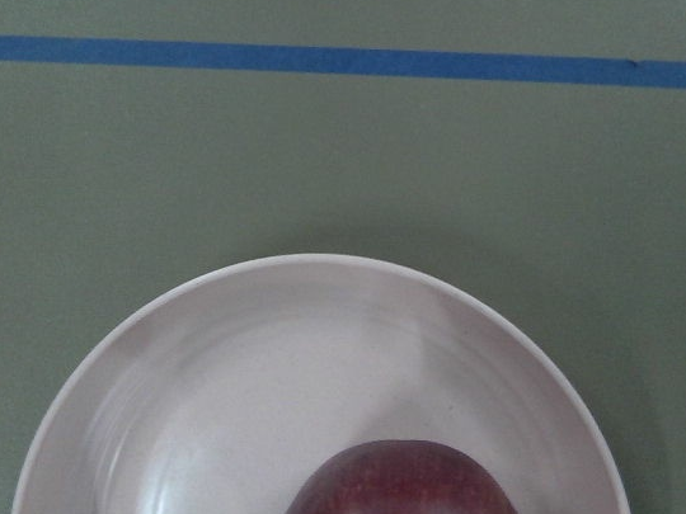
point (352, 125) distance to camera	220mm.
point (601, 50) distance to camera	213mm.
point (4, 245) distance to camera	231mm.
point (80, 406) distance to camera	202mm.
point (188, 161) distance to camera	226mm.
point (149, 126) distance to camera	227mm.
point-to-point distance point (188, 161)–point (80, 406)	95mm.
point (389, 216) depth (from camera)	219mm.
